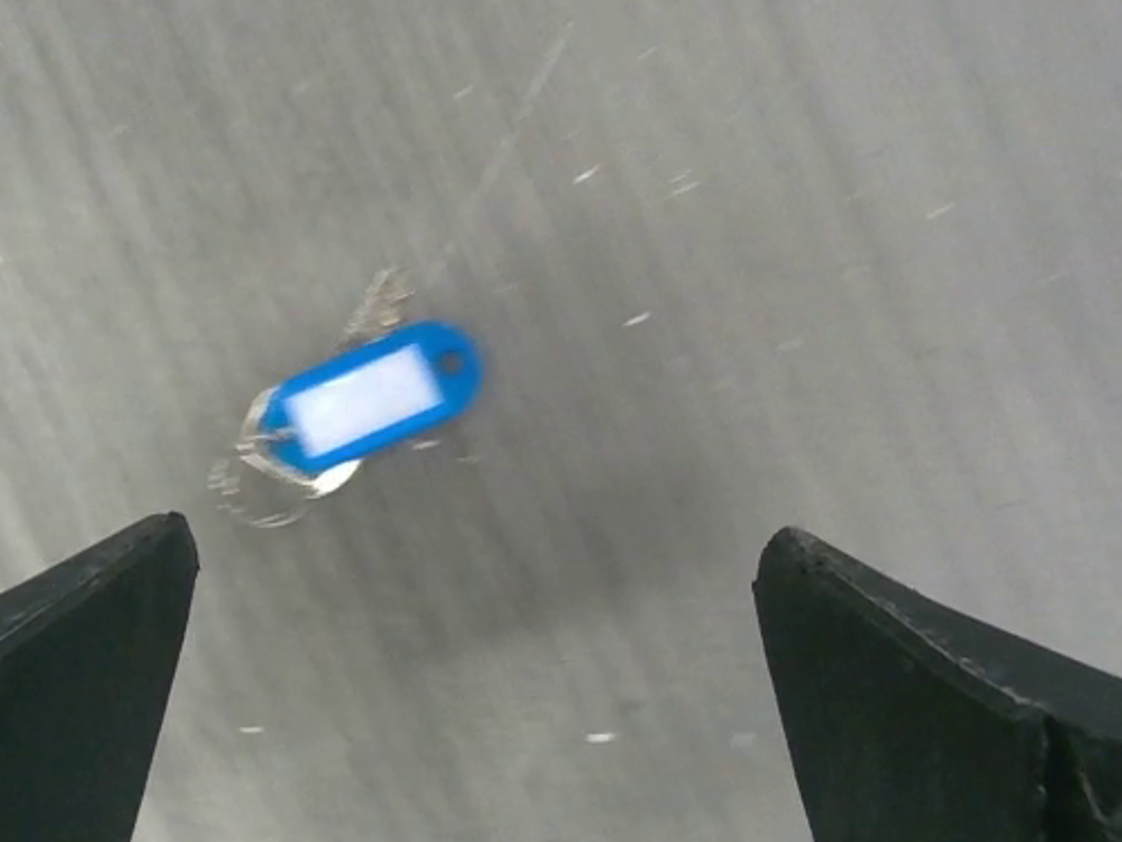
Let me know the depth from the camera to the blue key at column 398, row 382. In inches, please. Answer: 8.2 in.
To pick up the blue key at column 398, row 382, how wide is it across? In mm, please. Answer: 21 mm.
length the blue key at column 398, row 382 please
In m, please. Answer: 0.044 m.
